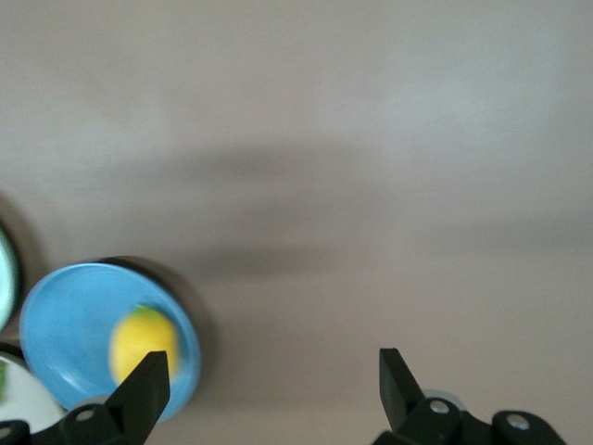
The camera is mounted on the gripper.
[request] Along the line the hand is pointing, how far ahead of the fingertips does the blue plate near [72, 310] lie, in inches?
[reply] approx. 9 in
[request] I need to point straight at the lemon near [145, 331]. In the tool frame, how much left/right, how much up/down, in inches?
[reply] 6 in to the left and 3 in down
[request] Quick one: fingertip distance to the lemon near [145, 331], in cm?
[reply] approx. 24 cm
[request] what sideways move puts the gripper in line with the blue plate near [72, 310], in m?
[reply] 0.24 m to the left
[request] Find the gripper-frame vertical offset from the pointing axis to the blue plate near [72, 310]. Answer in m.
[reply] 0.06 m down
